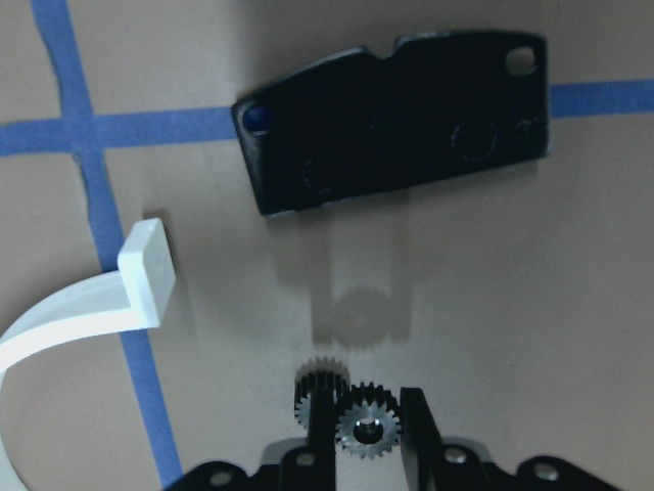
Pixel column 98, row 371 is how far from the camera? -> Estimated at 17.6 cm.
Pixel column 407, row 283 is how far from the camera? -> Estimated at 16.7 cm.
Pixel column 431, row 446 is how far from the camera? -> Estimated at 11.5 cm.
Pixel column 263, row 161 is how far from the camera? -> Estimated at 13.6 cm.
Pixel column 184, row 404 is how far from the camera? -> Estimated at 18.3 cm.
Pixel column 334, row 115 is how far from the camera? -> Estimated at 13.2 cm.
